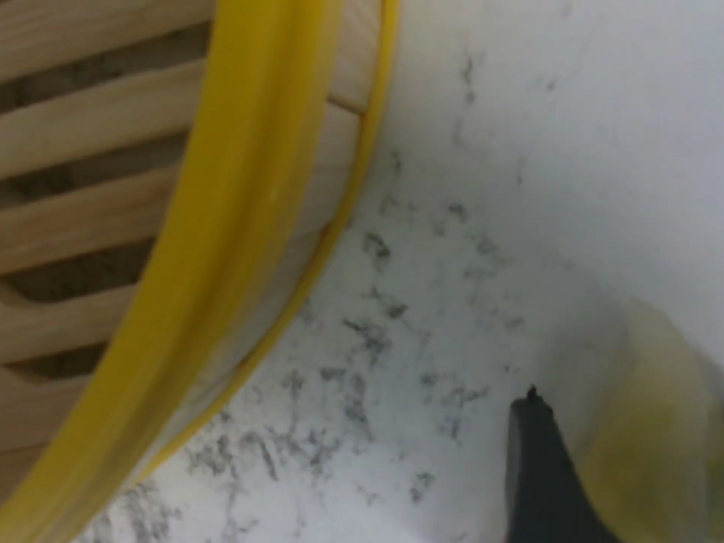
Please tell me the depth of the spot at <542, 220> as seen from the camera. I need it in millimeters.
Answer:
Its depth is about 120 mm.
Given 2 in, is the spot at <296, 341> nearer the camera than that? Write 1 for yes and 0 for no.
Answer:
0
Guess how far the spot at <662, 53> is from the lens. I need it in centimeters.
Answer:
I'd estimate 11.3 cm.
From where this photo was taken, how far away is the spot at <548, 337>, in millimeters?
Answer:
Around 123 mm.
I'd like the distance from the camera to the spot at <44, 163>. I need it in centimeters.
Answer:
Its depth is about 10.1 cm.
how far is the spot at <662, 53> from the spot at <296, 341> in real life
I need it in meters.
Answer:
About 0.081 m.
